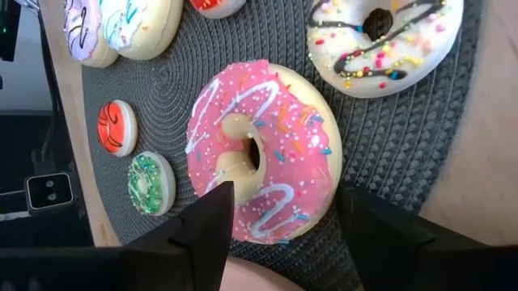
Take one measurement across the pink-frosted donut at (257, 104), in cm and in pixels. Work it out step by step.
Real span ≈ 7.5 cm
Edges: (208, 85), (321, 217)
Apparent span = sqrt((321 - 208)^2 + (217 - 85)^2) = 174 px
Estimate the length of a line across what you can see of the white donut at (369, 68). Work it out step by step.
Real span ≈ 4.4 cm
Edges: (309, 48), (450, 48)
Apparent span = 450 - 309 = 141 px
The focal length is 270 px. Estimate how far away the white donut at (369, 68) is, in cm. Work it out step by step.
Distance from the camera = focal length * real span / apparent span = 270 * 4.4 / 141 = 8.4 cm
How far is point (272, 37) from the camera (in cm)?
13.3
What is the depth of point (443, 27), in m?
0.074
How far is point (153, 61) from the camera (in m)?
0.206
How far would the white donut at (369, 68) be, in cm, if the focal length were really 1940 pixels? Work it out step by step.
Distance from the camera = focal length * real span / apparent span = 1940 * 4.4 / 141 = 60.5 cm
